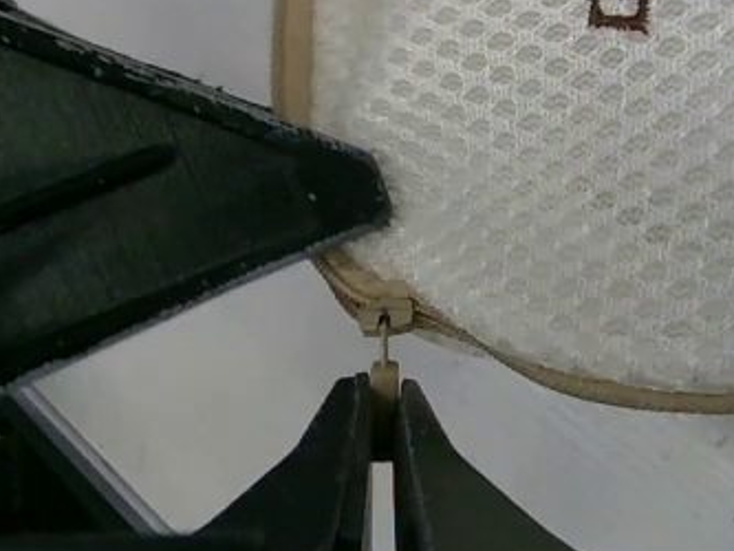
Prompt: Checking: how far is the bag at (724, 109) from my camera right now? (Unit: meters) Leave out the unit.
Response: 0.119

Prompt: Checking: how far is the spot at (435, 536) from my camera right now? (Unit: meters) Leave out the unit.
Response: 0.080

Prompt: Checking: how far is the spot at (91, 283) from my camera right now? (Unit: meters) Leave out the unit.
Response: 0.138

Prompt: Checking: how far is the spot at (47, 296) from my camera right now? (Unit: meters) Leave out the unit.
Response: 0.138

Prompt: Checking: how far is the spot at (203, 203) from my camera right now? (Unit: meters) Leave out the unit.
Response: 0.138

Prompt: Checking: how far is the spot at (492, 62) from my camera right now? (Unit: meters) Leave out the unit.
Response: 0.134

